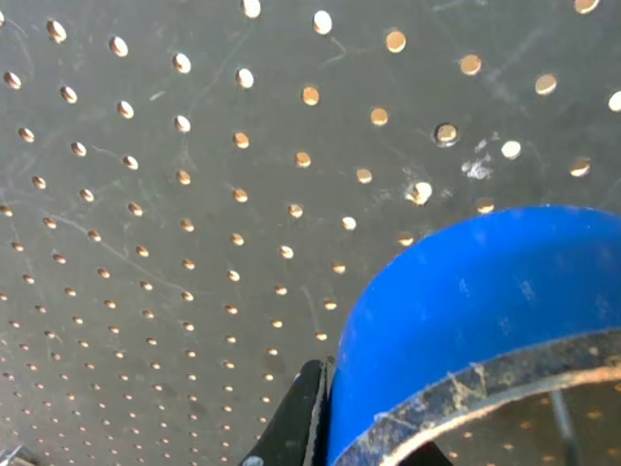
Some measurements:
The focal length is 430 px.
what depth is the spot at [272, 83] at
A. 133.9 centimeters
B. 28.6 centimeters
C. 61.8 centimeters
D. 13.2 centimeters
D. 13.2 centimeters
